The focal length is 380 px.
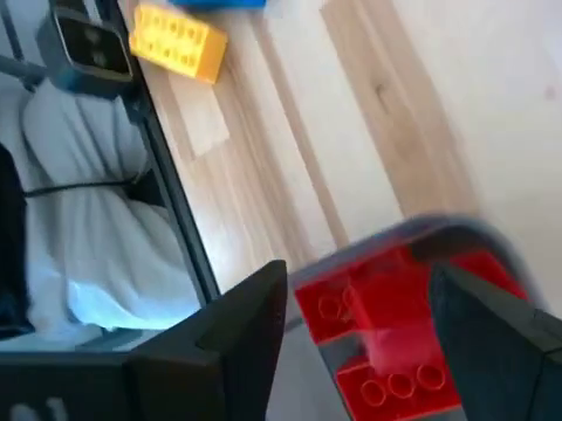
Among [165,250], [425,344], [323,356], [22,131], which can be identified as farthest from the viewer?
[22,131]

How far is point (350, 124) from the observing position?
20.8 centimetres

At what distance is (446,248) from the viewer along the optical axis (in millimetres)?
180

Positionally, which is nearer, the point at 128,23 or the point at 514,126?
the point at 514,126

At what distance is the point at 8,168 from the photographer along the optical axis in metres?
0.673

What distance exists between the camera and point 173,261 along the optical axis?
0.610m

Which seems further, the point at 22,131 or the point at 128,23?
the point at 22,131

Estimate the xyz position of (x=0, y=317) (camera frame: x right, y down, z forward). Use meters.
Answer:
(-0.445, 0.172, 0.655)

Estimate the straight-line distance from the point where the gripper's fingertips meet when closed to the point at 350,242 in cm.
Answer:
10.8

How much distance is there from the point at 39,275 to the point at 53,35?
0.511 meters

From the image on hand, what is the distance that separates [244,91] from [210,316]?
0.652 ft

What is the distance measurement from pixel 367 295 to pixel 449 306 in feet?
0.302

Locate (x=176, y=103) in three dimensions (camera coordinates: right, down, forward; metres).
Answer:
(-0.073, -0.076, 0.278)

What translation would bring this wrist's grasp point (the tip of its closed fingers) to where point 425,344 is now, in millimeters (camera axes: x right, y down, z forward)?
(39, 39, 49)

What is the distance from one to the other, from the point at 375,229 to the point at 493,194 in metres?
0.063

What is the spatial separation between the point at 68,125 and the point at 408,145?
0.643 meters

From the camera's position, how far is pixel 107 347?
72.0 cm

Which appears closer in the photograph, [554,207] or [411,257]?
[554,207]

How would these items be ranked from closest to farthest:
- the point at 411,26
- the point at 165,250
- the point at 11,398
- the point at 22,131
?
the point at 11,398 → the point at 411,26 → the point at 165,250 → the point at 22,131

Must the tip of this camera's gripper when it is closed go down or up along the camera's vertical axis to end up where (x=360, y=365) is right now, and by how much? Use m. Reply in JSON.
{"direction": "down", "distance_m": 0.055}

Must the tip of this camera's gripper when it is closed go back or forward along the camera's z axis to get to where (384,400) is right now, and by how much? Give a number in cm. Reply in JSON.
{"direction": "forward", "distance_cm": 6.3}

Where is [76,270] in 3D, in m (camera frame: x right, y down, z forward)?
(-0.320, 0.096, 0.635)

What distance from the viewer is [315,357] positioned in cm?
23.2

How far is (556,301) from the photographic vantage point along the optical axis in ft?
0.523

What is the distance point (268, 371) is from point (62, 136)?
0.702 m

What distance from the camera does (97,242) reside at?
0.637 meters

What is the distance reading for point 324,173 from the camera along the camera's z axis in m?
0.219
